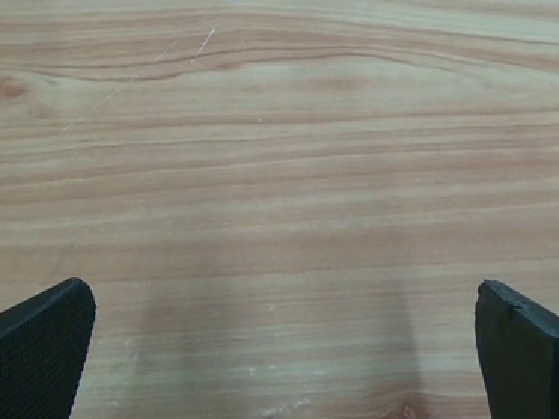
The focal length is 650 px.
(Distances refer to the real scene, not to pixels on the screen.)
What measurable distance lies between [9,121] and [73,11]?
47 millimetres

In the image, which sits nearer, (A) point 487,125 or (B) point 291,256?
(B) point 291,256

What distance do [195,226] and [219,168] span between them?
21 millimetres

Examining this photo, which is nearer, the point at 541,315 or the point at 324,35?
the point at 541,315

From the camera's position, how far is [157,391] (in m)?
0.179

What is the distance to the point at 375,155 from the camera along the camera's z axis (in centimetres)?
21.6

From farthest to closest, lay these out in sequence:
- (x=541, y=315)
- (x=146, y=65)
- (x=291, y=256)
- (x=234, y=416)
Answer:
(x=146, y=65) > (x=291, y=256) > (x=234, y=416) > (x=541, y=315)

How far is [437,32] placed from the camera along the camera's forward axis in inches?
9.50

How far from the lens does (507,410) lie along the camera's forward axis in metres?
0.124

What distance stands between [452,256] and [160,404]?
0.326ft

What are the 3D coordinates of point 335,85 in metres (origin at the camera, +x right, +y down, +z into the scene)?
(0.020, -0.043, 0.226)

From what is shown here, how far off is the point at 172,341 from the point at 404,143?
100 mm

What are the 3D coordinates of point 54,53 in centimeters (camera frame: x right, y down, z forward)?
(-7.4, -5.2, 21.8)

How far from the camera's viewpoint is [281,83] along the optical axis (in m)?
0.224

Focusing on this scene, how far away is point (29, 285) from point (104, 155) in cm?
4.6

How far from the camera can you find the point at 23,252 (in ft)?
0.625

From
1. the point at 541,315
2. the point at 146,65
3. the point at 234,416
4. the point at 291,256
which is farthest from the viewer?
the point at 146,65

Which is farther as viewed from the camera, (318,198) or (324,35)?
(324,35)

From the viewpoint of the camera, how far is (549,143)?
0.226 m

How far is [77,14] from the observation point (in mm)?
226

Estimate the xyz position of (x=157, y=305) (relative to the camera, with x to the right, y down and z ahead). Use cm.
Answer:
(-3.5, 2.8, 18.8)

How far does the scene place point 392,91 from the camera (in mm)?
228

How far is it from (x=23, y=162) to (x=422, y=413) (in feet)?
0.463
